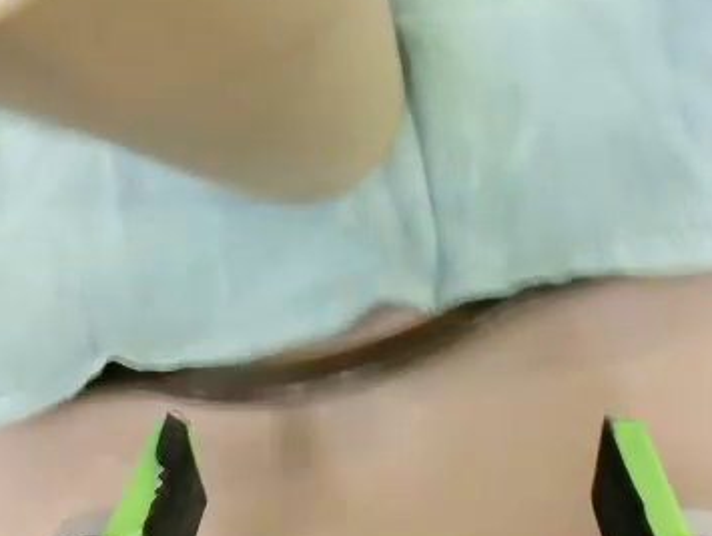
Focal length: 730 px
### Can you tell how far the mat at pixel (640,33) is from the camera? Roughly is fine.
~19 centimetres.

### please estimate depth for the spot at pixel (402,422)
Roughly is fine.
~22 centimetres.

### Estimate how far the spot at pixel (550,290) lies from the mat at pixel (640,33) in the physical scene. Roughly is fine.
~8 centimetres.

